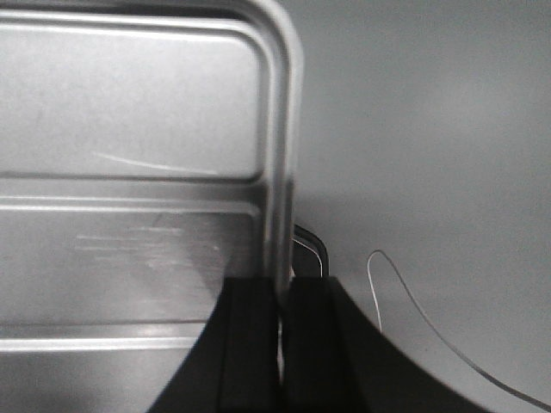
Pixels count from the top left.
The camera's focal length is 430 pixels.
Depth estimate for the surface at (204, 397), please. 2.8 in.
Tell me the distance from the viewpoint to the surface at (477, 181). 40.3 in.
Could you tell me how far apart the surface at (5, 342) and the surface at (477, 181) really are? 41.6 in.
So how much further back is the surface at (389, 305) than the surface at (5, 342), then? 35.4 in.
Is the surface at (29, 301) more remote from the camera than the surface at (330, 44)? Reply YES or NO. NO.
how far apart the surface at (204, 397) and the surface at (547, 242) 37.4 in.
